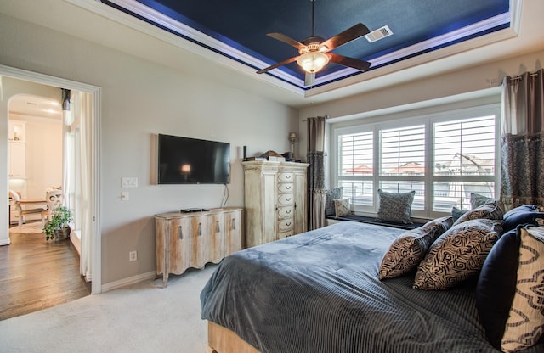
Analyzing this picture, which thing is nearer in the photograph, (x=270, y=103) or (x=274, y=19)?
(x=274, y=19)

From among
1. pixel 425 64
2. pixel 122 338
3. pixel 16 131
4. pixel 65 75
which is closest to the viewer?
pixel 122 338

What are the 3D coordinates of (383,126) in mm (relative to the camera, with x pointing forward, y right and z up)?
(4309, 1918, 868)

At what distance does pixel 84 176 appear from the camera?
131 inches

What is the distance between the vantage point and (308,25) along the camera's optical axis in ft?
9.29

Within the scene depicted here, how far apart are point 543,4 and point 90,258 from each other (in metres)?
4.99

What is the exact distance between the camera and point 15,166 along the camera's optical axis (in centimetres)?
654

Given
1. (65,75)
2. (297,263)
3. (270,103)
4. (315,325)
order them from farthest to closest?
(270,103)
(65,75)
(297,263)
(315,325)

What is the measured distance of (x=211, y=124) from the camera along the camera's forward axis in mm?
3711

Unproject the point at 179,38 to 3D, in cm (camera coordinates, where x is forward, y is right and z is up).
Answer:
(270, -99, 148)

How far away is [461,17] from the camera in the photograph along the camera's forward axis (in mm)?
2668

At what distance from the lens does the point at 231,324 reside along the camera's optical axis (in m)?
1.57

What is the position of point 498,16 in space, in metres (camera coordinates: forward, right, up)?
(2.60, 2.34, 1.66)

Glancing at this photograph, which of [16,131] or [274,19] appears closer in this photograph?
[274,19]

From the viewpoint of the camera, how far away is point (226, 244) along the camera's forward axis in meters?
3.48

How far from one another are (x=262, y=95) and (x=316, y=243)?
3005 millimetres

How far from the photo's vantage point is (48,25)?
2.39 meters

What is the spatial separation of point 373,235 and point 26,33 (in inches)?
148

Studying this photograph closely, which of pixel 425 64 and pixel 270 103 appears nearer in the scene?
pixel 425 64

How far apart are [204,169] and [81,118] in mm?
1797

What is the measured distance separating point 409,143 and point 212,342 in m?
3.86

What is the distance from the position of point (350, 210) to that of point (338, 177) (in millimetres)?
680

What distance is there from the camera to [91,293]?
2.70 metres
